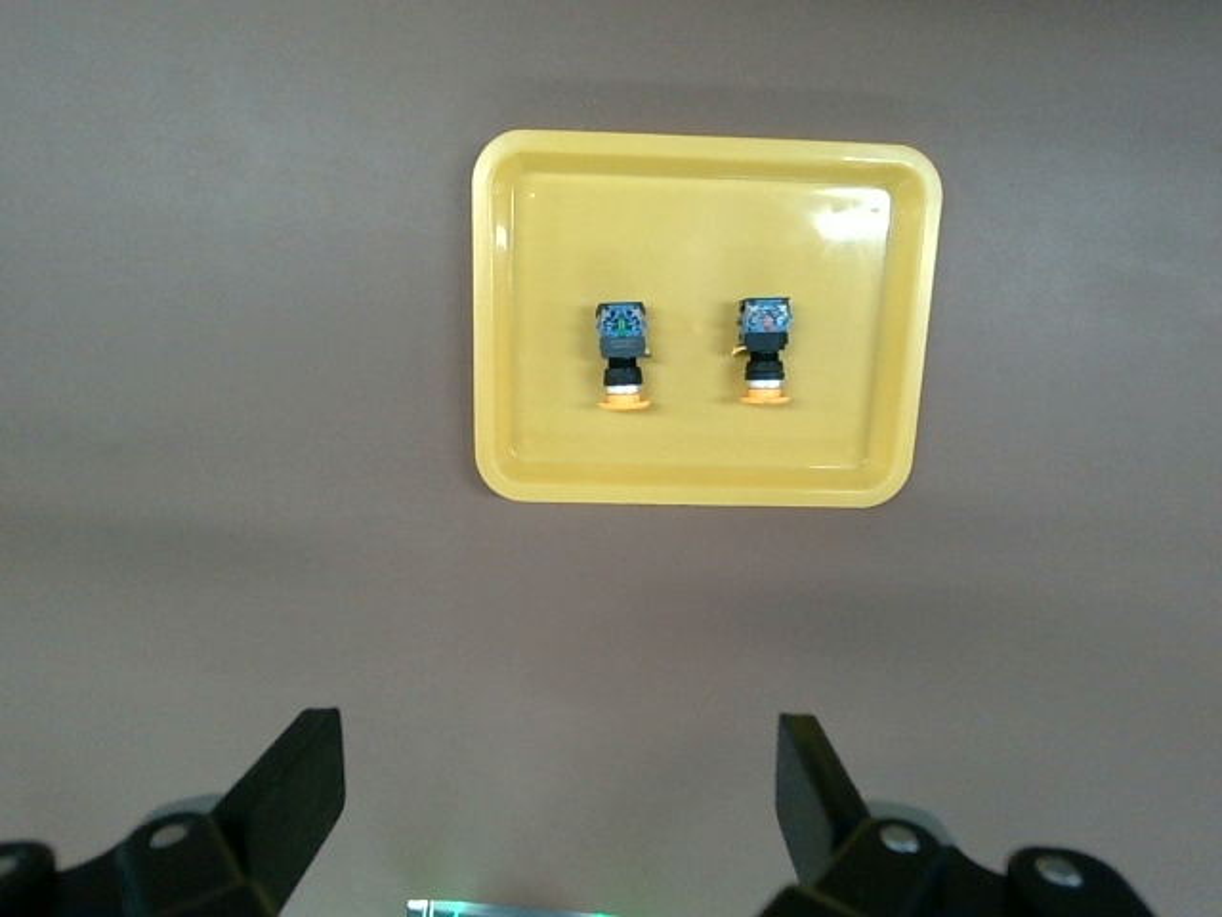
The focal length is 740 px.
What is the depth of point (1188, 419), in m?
0.590
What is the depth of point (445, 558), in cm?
59.5
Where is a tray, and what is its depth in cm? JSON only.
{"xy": [688, 488], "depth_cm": 56.9}
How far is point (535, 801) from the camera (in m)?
0.644
